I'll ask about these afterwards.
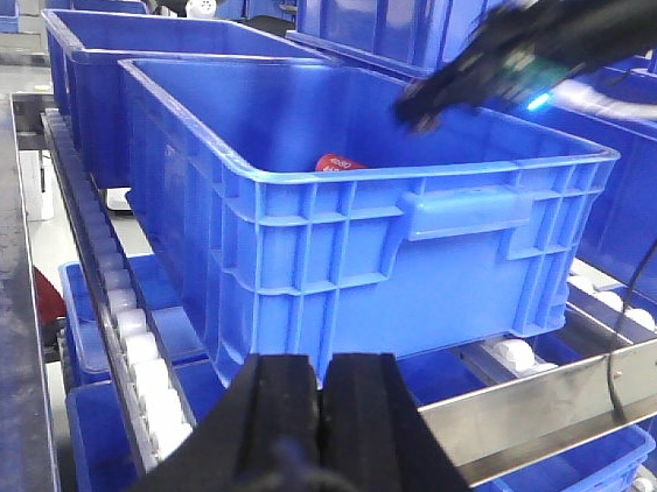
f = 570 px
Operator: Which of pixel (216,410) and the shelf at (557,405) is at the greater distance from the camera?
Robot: shelf at (557,405)
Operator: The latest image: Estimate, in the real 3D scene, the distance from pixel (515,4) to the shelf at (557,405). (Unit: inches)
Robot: 12.1
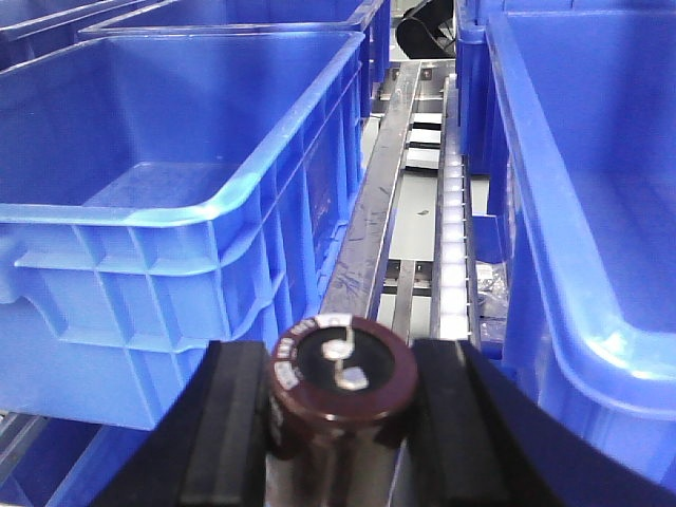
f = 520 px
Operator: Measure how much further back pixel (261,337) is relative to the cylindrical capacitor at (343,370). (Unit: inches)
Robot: 8.3
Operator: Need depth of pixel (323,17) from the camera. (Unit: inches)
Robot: 38.2
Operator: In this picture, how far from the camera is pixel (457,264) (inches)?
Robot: 19.2
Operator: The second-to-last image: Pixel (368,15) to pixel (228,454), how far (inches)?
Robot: 36.5
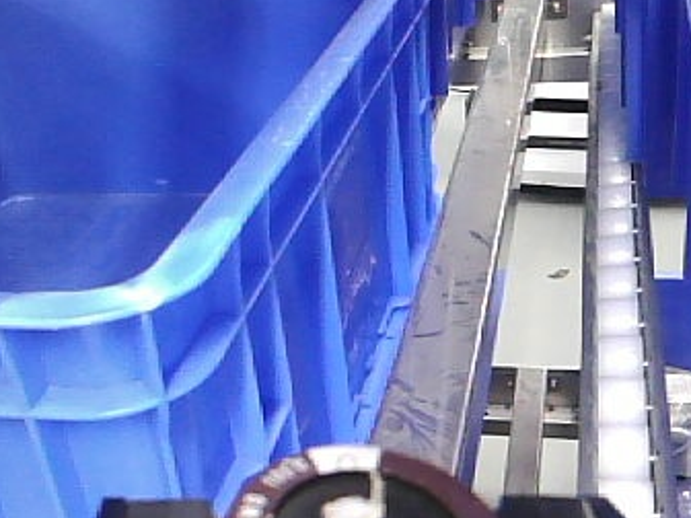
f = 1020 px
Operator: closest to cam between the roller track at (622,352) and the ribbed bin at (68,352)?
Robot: ribbed bin
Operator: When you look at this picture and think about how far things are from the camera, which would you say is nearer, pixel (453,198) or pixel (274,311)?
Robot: pixel (274,311)
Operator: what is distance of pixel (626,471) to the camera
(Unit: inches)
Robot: 16.7
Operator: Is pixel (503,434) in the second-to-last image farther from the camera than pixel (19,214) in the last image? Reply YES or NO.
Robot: NO
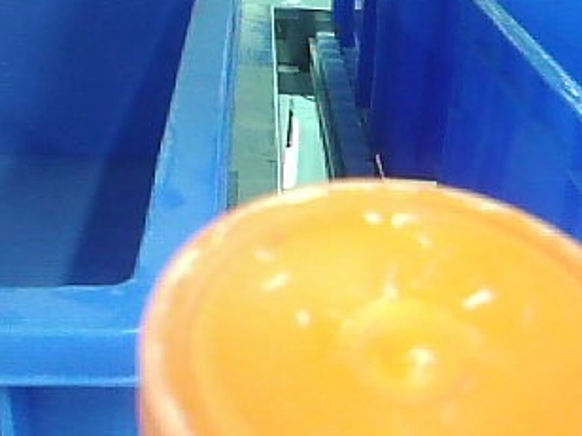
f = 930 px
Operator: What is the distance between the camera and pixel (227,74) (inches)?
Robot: 13.3
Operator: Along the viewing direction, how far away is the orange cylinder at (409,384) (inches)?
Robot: 3.1
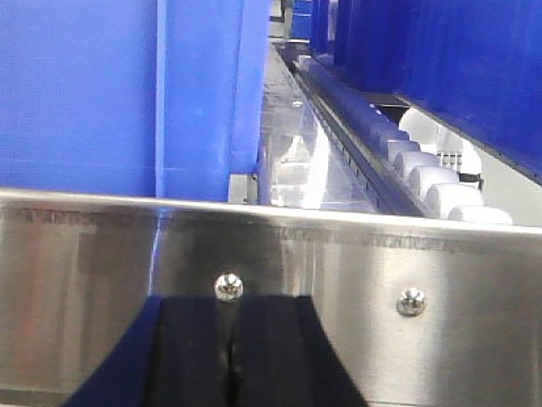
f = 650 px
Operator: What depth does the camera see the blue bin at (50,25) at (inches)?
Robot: 8.7
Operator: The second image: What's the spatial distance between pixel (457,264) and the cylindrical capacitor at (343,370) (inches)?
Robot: 16.0
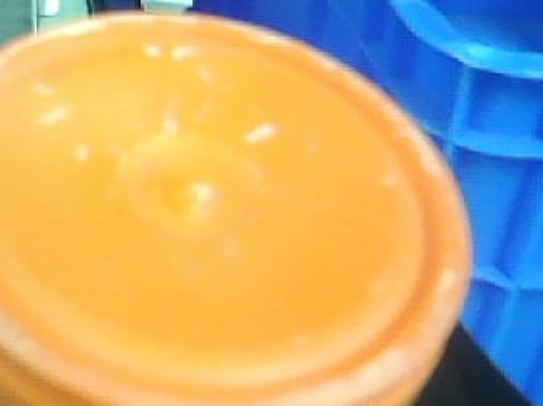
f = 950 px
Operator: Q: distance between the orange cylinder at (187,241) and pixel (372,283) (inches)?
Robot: 0.6
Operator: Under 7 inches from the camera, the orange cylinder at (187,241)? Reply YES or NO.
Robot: YES
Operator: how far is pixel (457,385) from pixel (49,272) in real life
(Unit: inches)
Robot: 1.6
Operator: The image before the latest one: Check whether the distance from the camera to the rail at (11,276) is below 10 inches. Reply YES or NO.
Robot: YES
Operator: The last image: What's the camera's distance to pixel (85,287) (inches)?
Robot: 2.9
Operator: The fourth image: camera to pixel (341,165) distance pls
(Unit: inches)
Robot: 26.8
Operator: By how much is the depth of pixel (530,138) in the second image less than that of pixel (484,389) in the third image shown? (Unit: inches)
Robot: 8.4
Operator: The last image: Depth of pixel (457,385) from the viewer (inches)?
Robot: 3.7
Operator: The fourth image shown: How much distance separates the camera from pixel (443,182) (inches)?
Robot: 24.5
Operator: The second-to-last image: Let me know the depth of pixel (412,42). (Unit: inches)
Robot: 23.9
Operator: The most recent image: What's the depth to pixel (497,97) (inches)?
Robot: 11.7
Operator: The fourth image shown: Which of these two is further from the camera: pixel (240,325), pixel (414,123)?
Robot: pixel (414,123)
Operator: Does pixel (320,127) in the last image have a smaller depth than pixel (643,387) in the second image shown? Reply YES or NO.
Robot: YES
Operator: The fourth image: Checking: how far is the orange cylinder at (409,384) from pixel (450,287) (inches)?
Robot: 0.5
